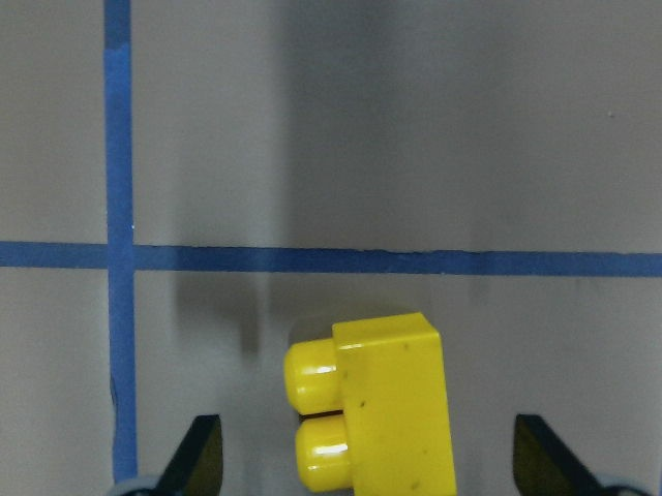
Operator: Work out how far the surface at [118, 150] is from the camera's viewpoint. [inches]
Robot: 7.4
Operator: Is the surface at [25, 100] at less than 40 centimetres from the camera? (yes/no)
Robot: Yes.
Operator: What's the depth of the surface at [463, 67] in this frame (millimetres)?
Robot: 190
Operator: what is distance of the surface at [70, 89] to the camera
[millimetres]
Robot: 185
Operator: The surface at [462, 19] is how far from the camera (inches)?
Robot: 7.4
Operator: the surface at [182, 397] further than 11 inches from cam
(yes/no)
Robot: No.
